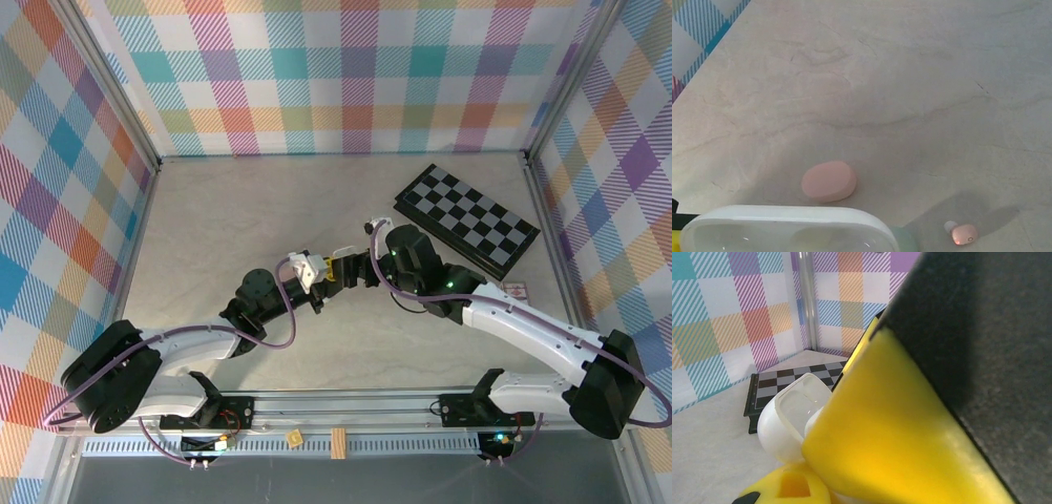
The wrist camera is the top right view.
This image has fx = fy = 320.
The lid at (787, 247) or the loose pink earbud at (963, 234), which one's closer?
lid

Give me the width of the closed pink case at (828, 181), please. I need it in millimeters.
44

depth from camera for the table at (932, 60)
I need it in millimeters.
389

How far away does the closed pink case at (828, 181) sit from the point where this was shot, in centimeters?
34.3

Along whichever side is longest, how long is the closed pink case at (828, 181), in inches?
2.4

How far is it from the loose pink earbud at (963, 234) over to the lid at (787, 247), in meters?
0.229

